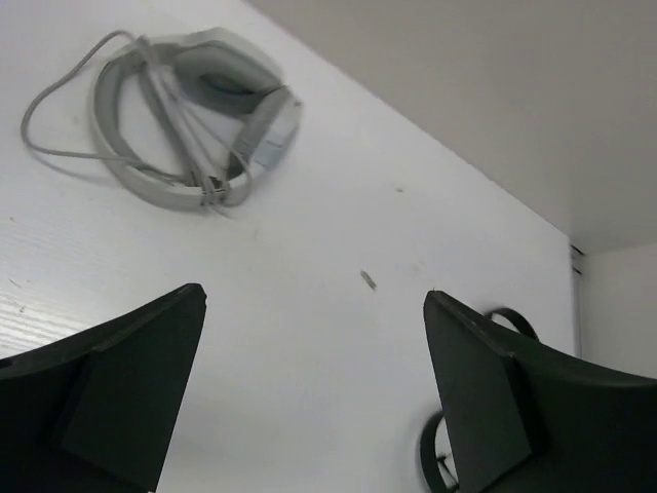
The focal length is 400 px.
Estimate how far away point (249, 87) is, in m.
0.461
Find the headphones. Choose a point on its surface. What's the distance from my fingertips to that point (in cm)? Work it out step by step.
Where the fingertips would meet: at (312, 295), depth ≈ 14.9 cm
Headphones: at (213, 69), depth ≈ 43.3 cm
Forward = object depth − fingertip depth = 43.3 − 14.9 = 28.4 cm
Right of the fingertips ≈ -11.9 cm
Down from the fingertips ≈ -21.2 cm
Total distance = √(forward² + right² + down²) = √(28.4² + (-11.9)² + (-21.2)²) = 37.4 cm
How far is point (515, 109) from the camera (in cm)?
62.2
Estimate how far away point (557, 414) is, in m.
0.061
